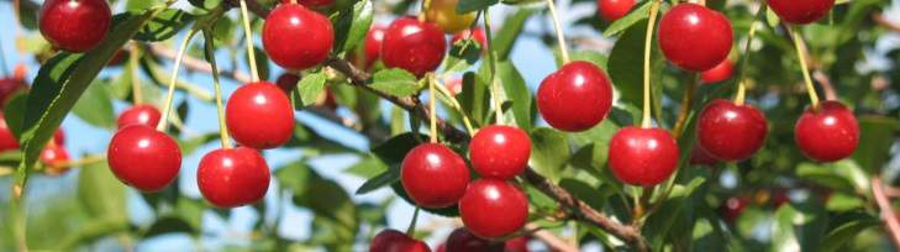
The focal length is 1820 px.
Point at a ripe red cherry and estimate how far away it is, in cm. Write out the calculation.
Pixel: (575, 96)
Opposite edges: (540, 111), (609, 83)
Size in the image = √((609 − 540)² + (111 − 83)²) = 74 px
True size ≈ 2.0 cm
Depth = focal length × true size / size in the image = 1820 × 2.0 / 74 = 49.2 cm
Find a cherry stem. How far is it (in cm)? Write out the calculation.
Pixel: (216, 88)
Opposite edges: (206, 30), (226, 147)
Size in the image = √((226 − 206)² + (147 − 30)²) = 119 px
True size ≈ 3.2 cm
Depth = focal length × true size / size in the image = 1820 × 3.2 / 119 = 48.9 cm
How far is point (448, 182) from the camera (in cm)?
49.0
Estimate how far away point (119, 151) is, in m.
0.49
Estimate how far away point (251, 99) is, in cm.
47.3
